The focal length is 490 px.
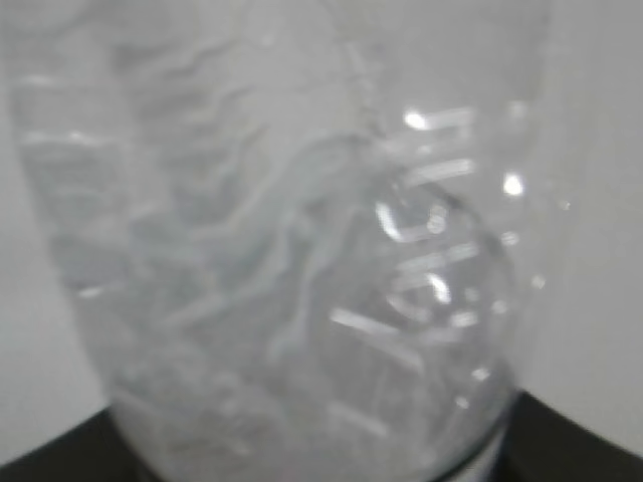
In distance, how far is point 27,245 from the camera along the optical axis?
25.6 centimetres

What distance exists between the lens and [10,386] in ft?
0.719

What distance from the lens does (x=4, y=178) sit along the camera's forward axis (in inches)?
10.09

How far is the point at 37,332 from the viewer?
0.796 ft

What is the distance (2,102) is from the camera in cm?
27.7

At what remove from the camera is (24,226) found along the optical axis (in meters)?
0.258

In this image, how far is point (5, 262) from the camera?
0.795 feet

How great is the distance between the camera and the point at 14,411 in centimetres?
22.0
